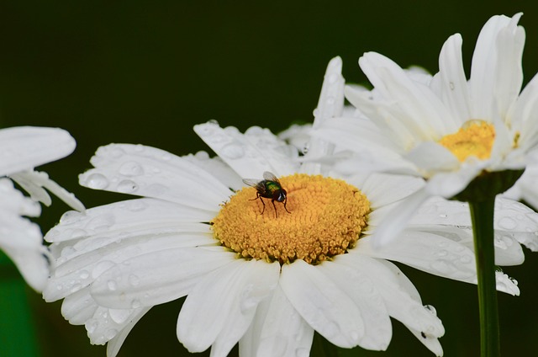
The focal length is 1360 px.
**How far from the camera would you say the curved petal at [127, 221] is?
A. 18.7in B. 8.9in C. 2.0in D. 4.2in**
B

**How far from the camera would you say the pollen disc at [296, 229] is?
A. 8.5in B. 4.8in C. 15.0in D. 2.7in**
A

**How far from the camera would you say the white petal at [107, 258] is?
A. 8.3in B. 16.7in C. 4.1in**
A

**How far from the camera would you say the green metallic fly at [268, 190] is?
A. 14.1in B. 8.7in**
B

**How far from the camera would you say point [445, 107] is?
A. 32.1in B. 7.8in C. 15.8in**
B

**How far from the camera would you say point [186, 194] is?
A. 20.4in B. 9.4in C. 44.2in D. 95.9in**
B

